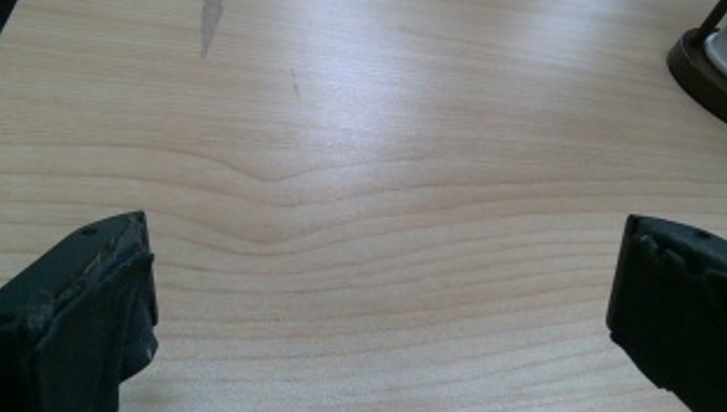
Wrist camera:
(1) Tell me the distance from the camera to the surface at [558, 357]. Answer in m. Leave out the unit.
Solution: 0.141
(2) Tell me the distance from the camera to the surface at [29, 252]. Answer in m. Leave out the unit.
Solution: 0.122
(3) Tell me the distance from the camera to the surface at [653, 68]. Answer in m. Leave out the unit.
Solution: 0.291
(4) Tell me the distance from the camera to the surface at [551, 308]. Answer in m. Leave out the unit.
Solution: 0.152
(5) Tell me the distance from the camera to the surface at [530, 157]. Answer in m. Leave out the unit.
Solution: 0.203
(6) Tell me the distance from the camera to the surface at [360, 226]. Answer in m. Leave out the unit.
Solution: 0.156
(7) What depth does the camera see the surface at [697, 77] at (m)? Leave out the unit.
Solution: 0.273
